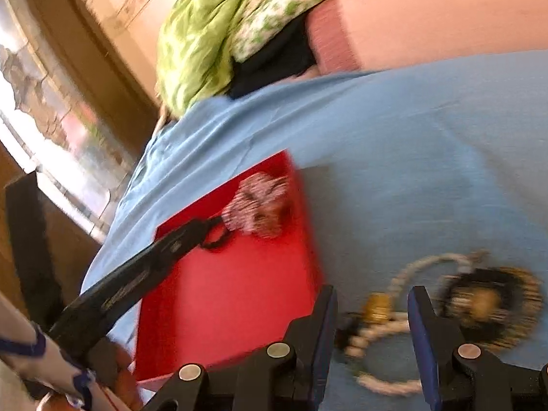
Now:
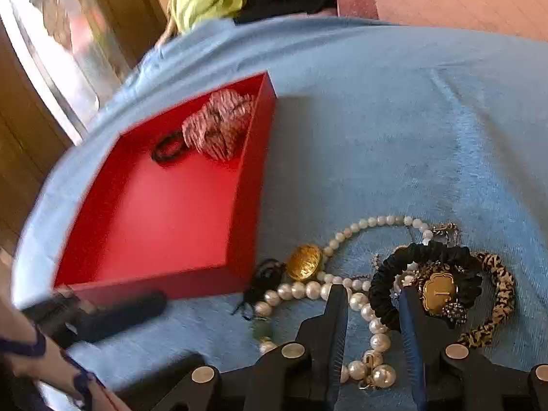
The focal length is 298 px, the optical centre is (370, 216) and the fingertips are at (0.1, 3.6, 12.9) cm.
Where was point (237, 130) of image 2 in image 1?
[280, 209]
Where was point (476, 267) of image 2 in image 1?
[508, 280]
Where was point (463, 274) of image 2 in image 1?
[500, 287]
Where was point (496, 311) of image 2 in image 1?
[529, 308]
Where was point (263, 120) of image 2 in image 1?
[300, 197]
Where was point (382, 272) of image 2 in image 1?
[435, 300]
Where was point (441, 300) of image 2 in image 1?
[488, 310]
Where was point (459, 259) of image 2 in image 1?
[498, 276]
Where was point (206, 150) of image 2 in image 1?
[255, 231]
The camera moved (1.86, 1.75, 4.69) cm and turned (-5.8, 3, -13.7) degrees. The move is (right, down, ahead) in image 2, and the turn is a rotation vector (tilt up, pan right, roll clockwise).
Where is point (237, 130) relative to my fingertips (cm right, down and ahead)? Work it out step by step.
In image 1: (280, 209)
Lens distortion: too large to triangulate
Depth: about 25.1 cm
Right of the camera: about -12.5 cm
Down from the camera: about -8.1 cm
From the fingertips = (right, down, depth) - fingertips = (-12.5, -8.1, 25.1) - (0.1, 3.6, 12.9) = (-12.6, -11.7, 12.2) cm
Between the fingers? no
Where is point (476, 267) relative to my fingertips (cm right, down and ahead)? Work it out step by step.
In image 1: (508, 280)
Lens distortion: too large to triangulate
Depth: about 15.0 cm
Right of the camera: about 5.6 cm
Down from the camera: about 2.7 cm
From the fingertips = (right, down, depth) - fingertips = (5.6, 2.7, 15.0) - (0.1, 3.6, 12.9) = (5.5, -0.9, 2.1) cm
Between the fingers? no
